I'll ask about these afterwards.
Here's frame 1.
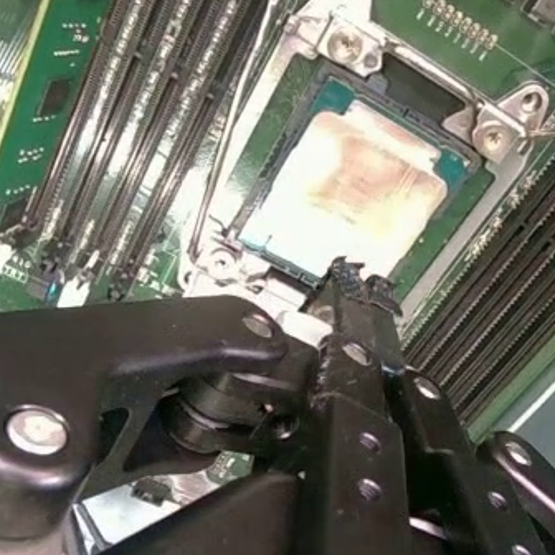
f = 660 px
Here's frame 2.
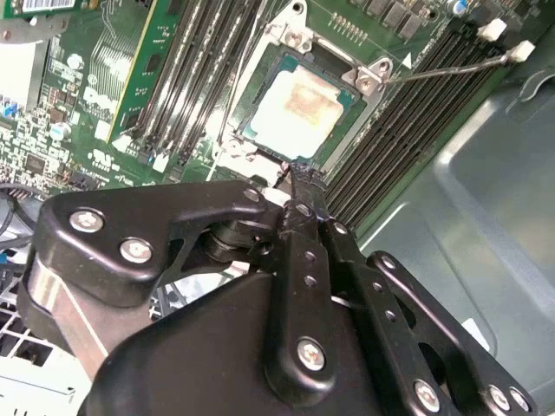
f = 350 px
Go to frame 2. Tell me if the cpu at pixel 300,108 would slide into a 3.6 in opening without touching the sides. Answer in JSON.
{"estimate": true}
